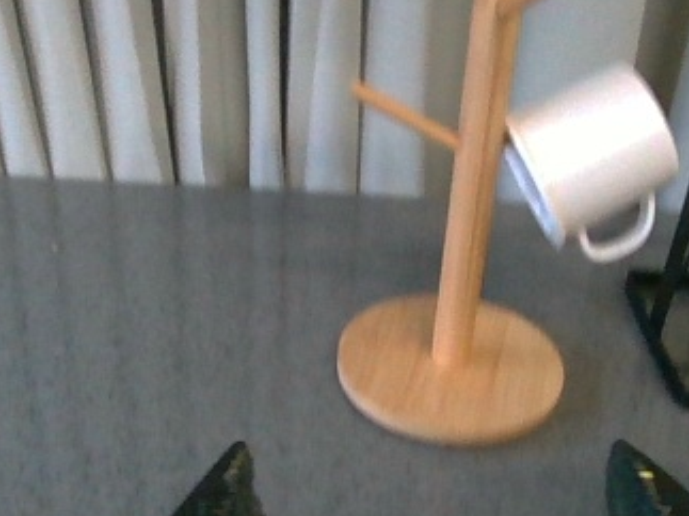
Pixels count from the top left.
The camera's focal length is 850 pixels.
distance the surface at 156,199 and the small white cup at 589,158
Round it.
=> Roughly 15 inches.
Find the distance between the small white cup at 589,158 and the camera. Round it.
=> 15 inches, roughly.
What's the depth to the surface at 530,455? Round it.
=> It's about 17 inches away.
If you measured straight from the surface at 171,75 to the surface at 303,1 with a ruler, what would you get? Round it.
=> Estimated: 5 inches.
